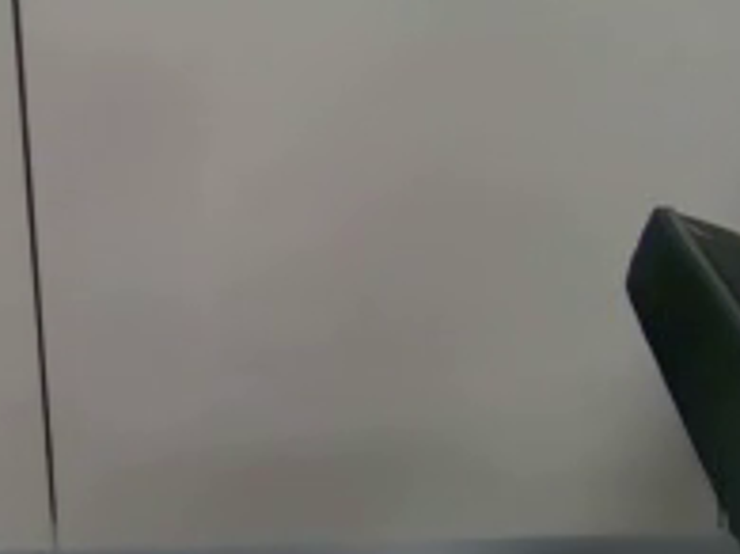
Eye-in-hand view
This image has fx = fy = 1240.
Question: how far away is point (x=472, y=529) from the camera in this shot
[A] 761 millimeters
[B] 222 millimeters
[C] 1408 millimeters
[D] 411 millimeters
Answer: A

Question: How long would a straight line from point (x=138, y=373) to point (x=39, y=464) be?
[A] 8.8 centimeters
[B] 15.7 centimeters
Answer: A

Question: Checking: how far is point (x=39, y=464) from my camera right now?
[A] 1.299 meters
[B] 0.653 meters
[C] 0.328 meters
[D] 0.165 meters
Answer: B

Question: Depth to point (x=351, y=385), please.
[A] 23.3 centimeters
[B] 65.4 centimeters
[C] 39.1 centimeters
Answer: B

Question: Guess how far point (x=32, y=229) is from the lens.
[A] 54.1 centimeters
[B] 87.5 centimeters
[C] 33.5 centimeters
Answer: A

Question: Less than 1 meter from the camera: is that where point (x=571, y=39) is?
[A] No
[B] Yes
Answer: B

